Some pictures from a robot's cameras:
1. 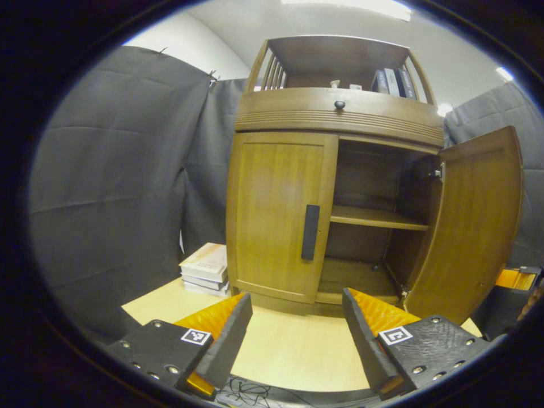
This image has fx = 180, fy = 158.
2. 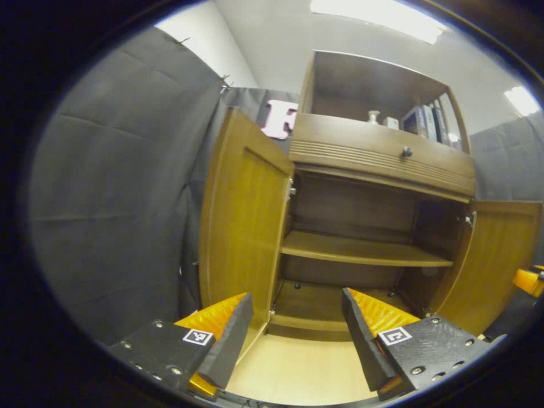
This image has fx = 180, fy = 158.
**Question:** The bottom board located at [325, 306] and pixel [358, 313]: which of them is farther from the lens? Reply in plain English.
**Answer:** That's the bottom board located at [325, 306].

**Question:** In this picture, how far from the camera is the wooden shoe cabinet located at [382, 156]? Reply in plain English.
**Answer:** Somewhere near 37.5 centimeters.

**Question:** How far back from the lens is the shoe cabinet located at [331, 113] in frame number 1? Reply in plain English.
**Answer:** Approximately 39.4 centimeters.

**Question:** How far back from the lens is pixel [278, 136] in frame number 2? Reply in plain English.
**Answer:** Roughly 109.4 centimeters from the viewpoint.

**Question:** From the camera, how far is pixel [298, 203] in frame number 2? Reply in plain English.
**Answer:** Roughly 76.4 centimeters.

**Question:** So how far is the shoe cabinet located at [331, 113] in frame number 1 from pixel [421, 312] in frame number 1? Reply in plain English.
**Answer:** About 63.6 centimeters, straight-line.

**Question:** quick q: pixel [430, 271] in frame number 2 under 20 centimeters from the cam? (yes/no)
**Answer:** no

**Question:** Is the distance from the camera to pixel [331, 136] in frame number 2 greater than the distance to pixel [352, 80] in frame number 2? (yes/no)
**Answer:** no

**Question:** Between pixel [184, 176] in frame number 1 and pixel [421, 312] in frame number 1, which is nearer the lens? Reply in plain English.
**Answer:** Pixel [421, 312] in frame number 1 is in front.

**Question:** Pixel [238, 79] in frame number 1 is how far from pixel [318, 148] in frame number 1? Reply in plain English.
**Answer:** About 133.2 centimeters.

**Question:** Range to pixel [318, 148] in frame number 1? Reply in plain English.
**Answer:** 41.6 centimeters or so.

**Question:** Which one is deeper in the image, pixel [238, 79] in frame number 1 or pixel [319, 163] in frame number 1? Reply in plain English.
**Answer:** Pixel [238, 79] in frame number 1 is further.

